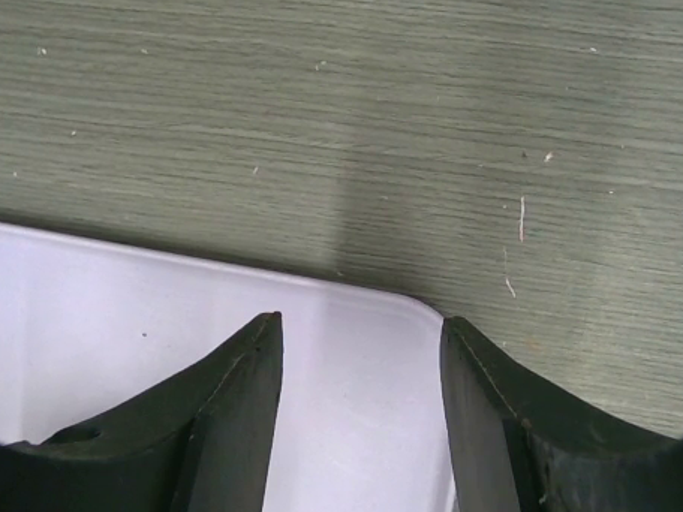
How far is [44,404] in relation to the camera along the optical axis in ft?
0.86

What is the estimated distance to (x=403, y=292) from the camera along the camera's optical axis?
23.1cm

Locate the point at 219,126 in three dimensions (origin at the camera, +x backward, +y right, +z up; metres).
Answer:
(-0.237, -0.048, 0.052)

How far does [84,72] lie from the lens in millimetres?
245

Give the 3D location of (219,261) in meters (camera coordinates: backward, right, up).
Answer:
(-0.243, -0.050, -0.002)

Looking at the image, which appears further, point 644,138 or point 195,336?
point 195,336

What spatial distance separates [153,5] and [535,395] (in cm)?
21.8

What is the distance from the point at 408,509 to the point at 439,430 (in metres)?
0.04

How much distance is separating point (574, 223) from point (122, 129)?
0.18 metres

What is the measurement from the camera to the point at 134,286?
0.25 m

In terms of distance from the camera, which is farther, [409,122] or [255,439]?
[409,122]

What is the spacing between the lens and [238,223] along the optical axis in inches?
9.45

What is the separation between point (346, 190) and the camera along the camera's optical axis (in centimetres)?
23.1

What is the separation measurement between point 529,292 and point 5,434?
0.776 ft

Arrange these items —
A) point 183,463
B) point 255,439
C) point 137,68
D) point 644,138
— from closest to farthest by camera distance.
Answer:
1. point 183,463
2. point 255,439
3. point 644,138
4. point 137,68

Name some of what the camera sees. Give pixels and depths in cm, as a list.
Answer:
- smooth lavender tray (47,327): 25.8 cm

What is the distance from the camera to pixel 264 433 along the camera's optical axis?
0.12 meters

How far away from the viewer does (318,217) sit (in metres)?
0.23
